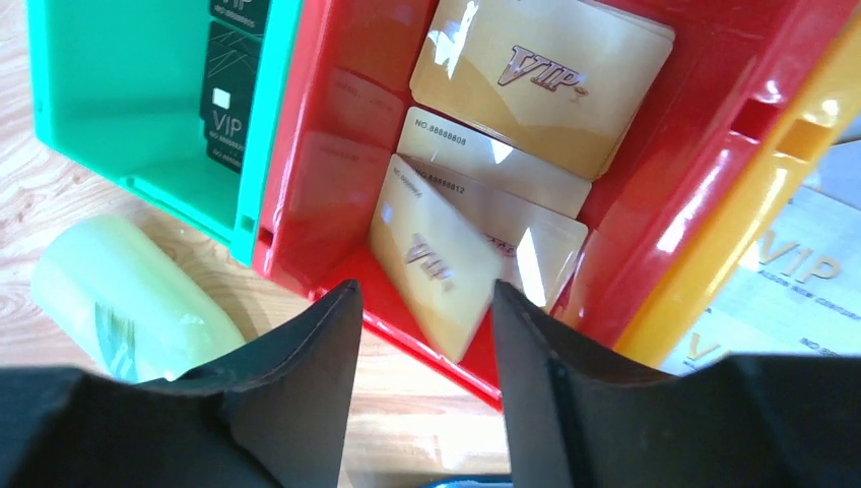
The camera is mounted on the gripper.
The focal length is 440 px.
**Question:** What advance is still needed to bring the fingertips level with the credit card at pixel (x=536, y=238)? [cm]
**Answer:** 4.3

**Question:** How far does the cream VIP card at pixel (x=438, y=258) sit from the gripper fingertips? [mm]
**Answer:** 37

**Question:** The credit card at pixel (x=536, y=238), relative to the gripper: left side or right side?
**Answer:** right

